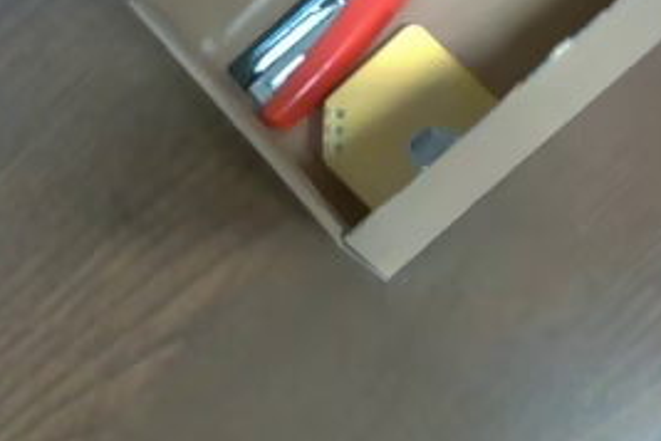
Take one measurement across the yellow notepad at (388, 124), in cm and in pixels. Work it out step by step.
True size ≈ 7.9 cm
Edges: (338, 175), (454, 59)
Size in pixels = √((454 - 338)² + (175 - 59)²) = 164 px
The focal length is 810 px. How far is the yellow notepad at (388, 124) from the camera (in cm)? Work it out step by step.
Depth = focal length · true size / size in pixels = 810 · 7.9 / 164 = 39.0 cm
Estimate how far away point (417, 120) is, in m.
0.392
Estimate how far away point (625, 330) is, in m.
0.379
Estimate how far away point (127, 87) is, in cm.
42.5
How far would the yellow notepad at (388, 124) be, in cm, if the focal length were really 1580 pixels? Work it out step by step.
Depth = focal length · true size / size in pixels = 1580 · 7.9 / 164 = 76.1 cm
